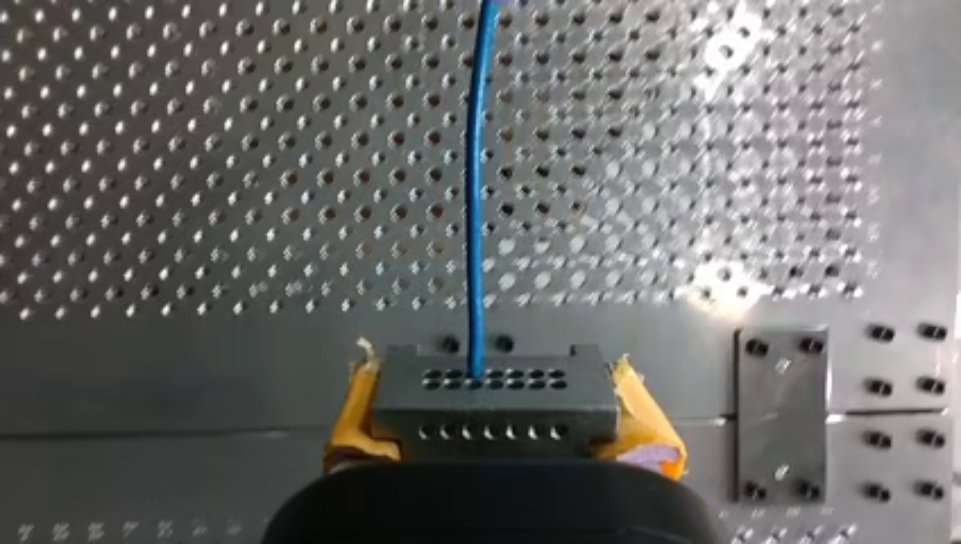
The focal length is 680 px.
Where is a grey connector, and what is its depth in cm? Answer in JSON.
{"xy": [495, 397], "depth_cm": 12.3}
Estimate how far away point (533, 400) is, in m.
0.122
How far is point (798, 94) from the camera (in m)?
0.375
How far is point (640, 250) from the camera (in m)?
0.380
